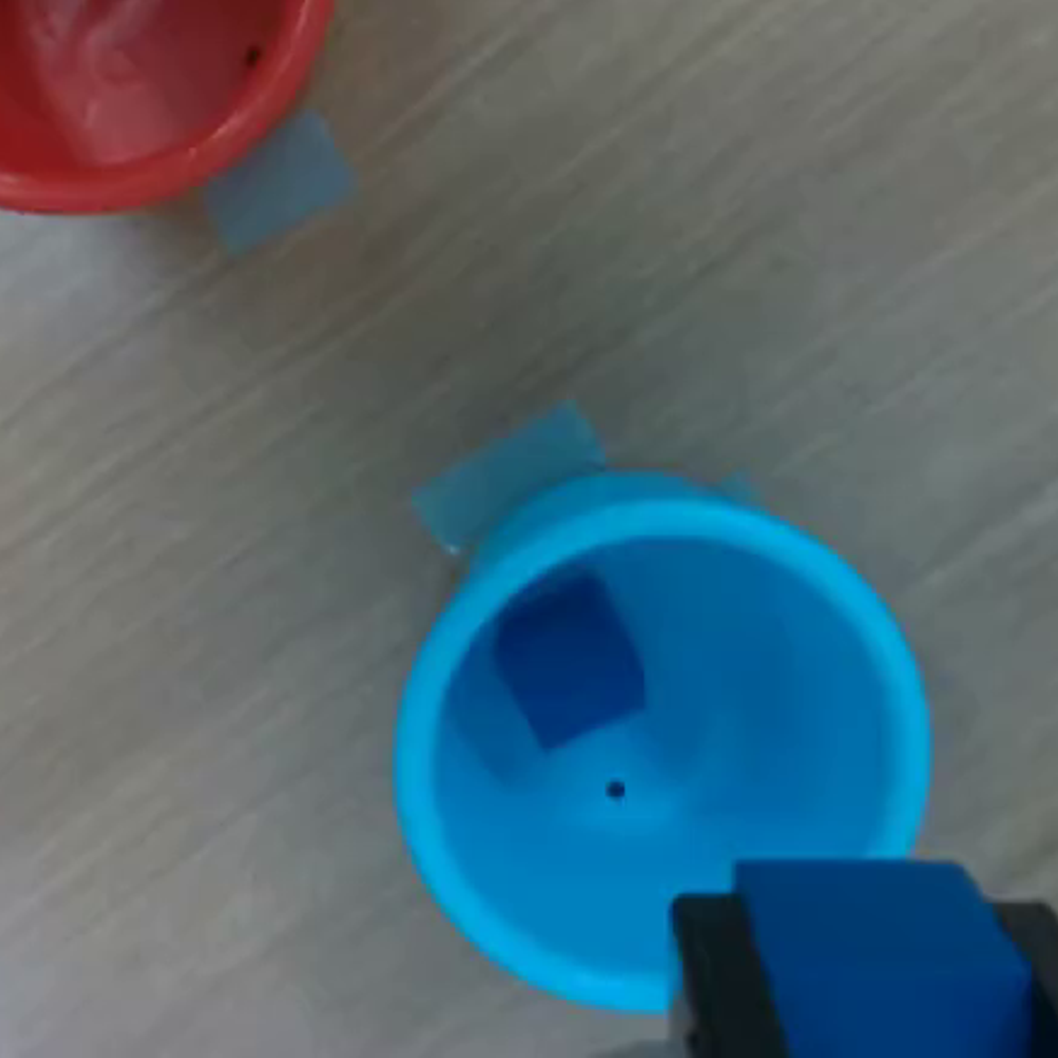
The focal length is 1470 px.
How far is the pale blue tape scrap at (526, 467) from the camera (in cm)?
33.7
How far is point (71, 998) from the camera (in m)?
0.355
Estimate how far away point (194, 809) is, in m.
0.349
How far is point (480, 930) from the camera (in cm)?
28.1
